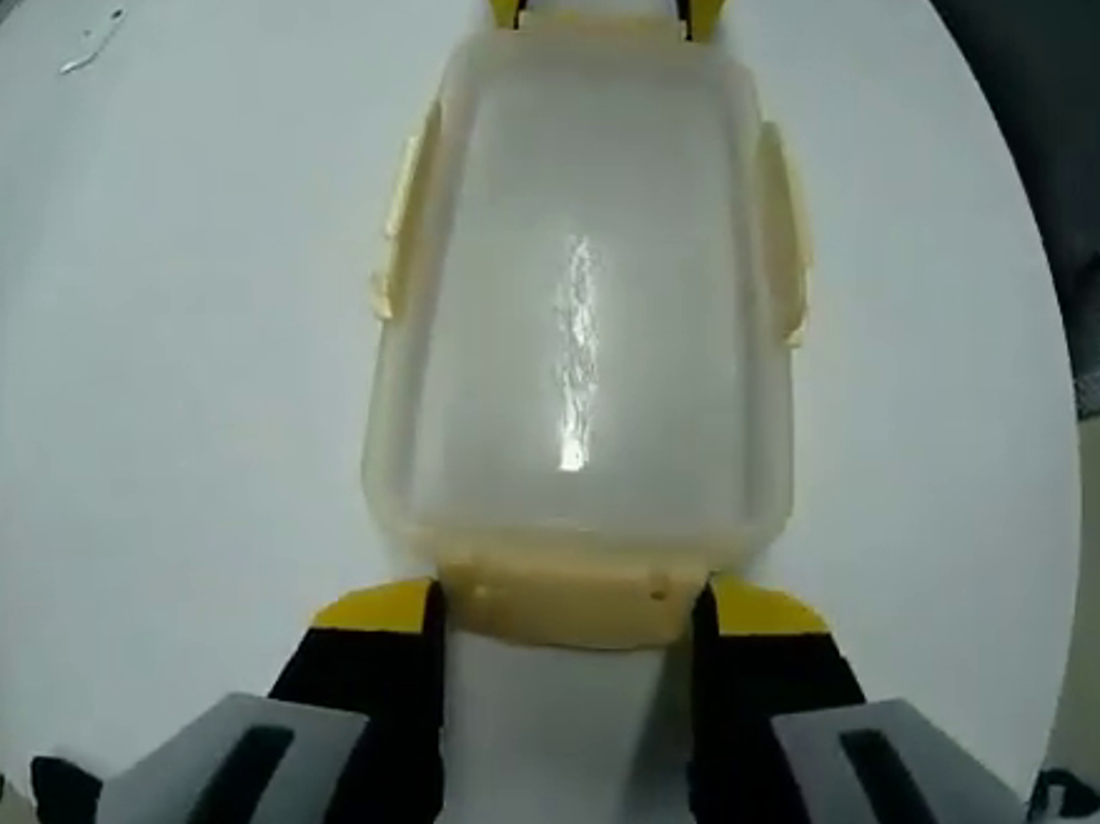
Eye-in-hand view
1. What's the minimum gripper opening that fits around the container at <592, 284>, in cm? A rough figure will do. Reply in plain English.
Something like 12 cm.
